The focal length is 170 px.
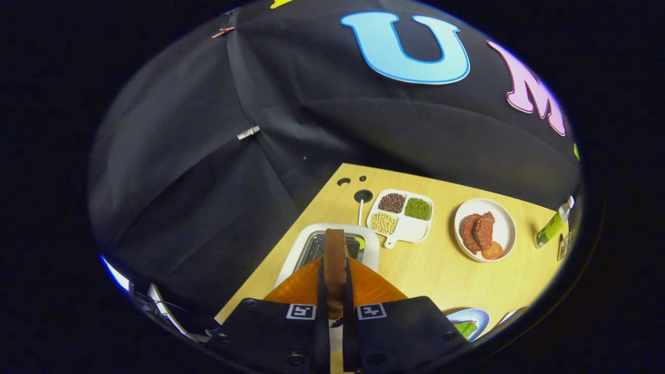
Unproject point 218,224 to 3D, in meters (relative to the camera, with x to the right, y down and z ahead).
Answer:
(-0.509, 0.152, 0.595)

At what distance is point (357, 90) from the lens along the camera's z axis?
424mm

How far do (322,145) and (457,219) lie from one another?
575mm

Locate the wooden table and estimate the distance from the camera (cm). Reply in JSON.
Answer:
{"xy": [431, 270], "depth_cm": 29.5}

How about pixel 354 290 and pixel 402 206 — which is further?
pixel 402 206

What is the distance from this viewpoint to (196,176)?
481 millimetres

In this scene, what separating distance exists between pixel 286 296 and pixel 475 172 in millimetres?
613

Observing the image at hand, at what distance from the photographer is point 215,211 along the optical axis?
1.893ft

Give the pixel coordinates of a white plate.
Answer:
(486, 229)

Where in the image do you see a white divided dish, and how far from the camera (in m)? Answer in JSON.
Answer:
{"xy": [400, 215], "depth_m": 0.410}

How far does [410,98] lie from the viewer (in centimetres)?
37.3

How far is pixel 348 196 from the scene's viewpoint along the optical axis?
0.53m

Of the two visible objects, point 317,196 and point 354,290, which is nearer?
point 354,290

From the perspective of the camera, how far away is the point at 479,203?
0.35m

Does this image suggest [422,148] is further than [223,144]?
No

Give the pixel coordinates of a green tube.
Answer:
(553, 223)

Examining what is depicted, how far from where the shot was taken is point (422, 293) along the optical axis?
0.26 meters

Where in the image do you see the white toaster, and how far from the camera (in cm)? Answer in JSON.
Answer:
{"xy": [299, 249], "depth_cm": 23.0}

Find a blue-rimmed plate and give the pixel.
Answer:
(480, 316)

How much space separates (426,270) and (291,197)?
30.68 inches

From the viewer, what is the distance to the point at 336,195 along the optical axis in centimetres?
54.7

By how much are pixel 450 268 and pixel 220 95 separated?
0.99 metres

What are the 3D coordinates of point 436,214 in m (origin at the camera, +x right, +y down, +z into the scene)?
(0.264, 0.064, 0.397)
